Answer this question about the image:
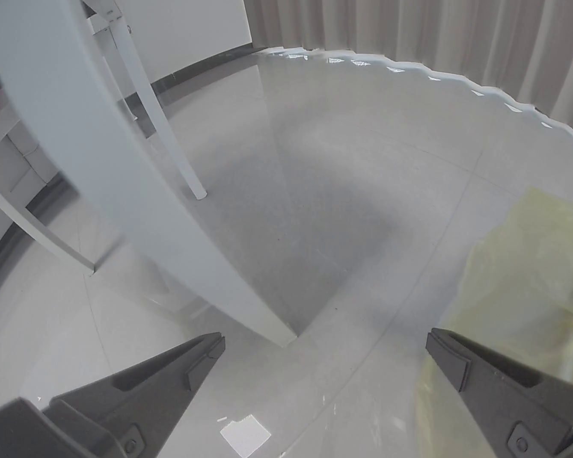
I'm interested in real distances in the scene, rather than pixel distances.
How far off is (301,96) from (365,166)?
0.509 metres

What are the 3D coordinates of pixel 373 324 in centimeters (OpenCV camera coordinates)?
(12.4, 14.1, 29.2)

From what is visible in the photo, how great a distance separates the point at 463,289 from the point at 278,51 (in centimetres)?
189.8

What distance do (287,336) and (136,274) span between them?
367 millimetres

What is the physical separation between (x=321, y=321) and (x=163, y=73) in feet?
5.836

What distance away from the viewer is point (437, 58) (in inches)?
29.01

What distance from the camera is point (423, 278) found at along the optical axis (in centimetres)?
31.3

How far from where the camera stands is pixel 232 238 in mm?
439

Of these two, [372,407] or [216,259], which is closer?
[216,259]

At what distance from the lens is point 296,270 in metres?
0.371

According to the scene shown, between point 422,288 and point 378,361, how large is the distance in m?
0.134

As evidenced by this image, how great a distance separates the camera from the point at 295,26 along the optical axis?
1.187m

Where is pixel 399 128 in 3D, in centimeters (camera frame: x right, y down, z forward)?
(32.5, -30.1, 56.3)

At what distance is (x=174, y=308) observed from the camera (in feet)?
1.220

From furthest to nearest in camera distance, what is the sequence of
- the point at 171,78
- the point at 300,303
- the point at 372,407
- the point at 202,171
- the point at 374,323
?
the point at 171,78, the point at 202,171, the point at 300,303, the point at 374,323, the point at 372,407

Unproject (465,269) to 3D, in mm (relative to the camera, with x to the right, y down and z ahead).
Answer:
(302, 71, 301)

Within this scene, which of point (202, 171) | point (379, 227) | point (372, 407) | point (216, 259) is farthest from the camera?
point (202, 171)

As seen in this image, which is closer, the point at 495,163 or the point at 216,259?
the point at 216,259

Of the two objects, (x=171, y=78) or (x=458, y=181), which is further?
(x=171, y=78)

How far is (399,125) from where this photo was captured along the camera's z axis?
57.1cm

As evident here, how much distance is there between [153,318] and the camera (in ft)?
1.206

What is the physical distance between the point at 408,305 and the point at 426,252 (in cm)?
10.3

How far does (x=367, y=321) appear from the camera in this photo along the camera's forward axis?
0.297 meters
